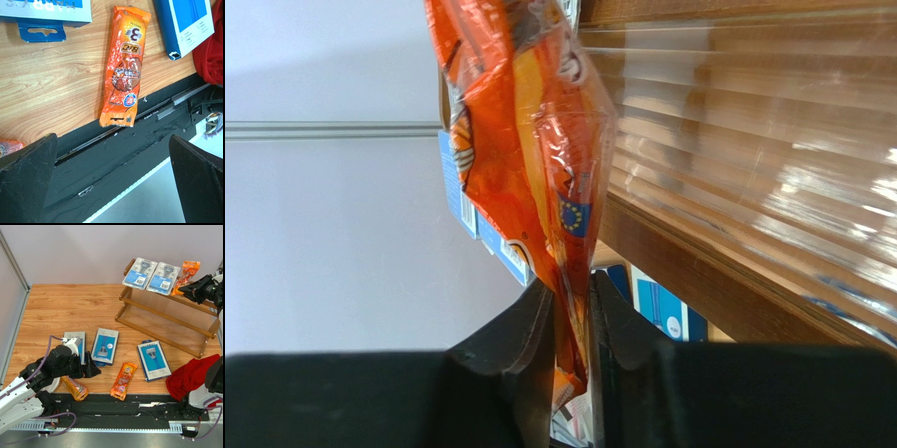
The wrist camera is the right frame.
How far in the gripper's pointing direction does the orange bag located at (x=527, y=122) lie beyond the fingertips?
Around 0.7 cm.
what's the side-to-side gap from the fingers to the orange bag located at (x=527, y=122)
Left 1.1 cm.
